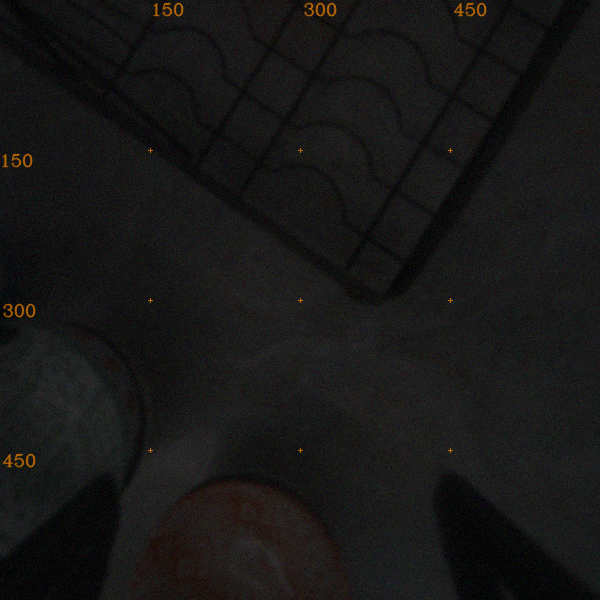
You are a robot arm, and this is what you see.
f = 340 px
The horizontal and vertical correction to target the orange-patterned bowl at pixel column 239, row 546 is 17 mm to the left and 82 mm down.
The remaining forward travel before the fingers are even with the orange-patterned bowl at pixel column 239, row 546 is 32 mm.
